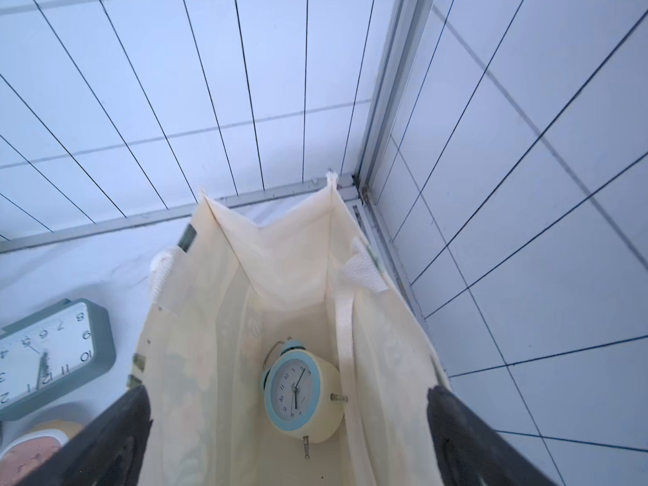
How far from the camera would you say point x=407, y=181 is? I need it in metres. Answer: Estimated at 0.443 metres.
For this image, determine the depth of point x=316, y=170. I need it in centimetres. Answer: Roughly 52.5 centimetres.
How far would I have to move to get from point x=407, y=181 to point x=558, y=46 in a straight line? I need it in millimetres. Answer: Close to 234 millimetres.
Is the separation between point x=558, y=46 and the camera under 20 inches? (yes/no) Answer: Yes
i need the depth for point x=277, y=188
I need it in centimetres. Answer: Point x=277, y=188 sits about 52.9 centimetres away.
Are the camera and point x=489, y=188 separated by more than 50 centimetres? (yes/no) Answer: No
